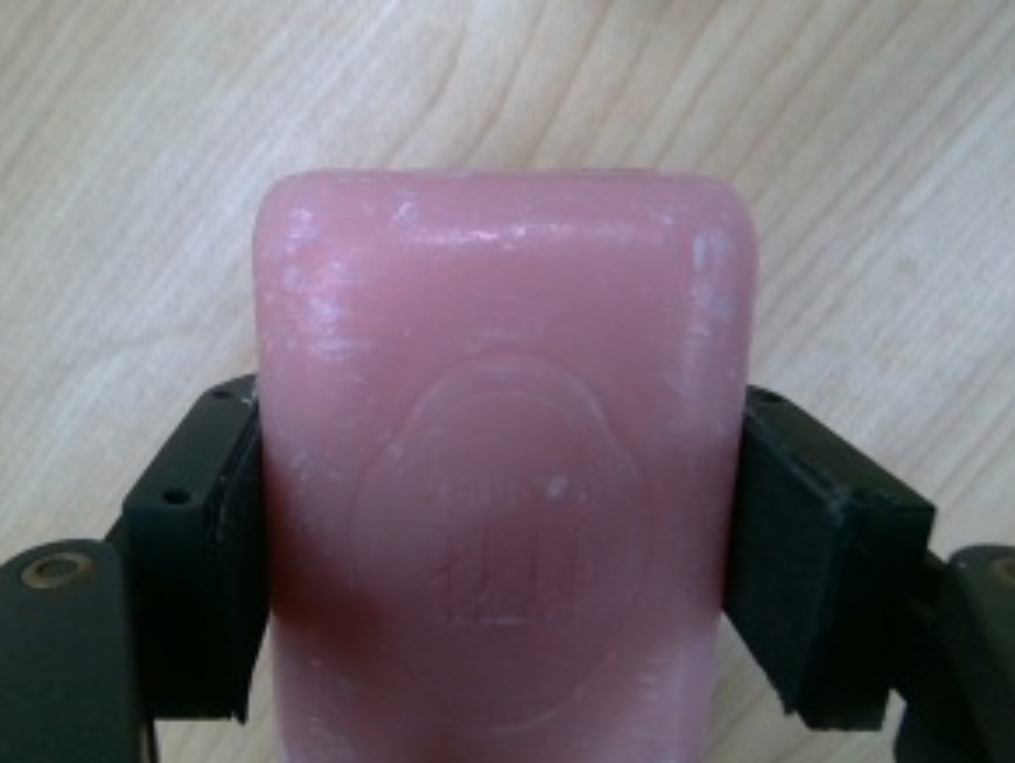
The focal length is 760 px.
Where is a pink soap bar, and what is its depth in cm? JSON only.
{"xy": [505, 313], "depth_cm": 7.1}
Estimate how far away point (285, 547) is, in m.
0.079
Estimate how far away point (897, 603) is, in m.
0.067
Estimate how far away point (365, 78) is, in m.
0.126
